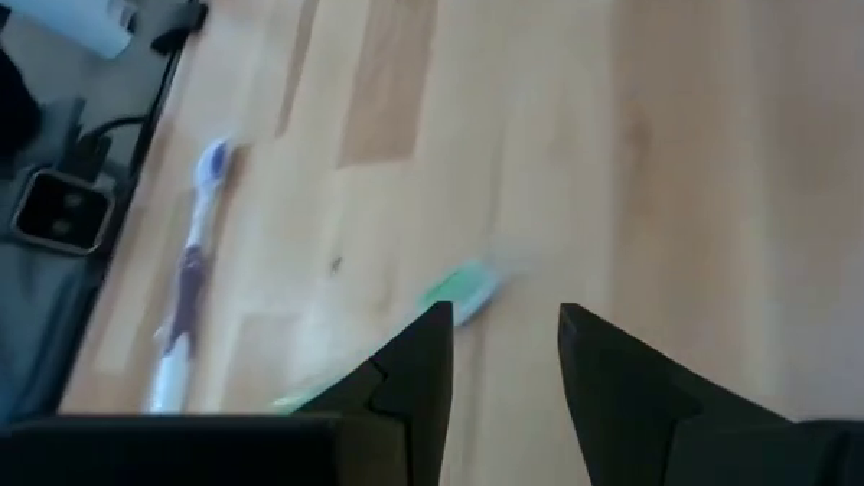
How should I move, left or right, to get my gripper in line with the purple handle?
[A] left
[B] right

[A] left

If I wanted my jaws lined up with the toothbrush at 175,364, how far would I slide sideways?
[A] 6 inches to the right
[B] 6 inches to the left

[B] 6 inches to the left

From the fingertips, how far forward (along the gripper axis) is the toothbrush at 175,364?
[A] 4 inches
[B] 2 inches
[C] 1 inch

[A] 4 inches

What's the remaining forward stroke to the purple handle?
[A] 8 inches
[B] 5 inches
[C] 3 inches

[B] 5 inches

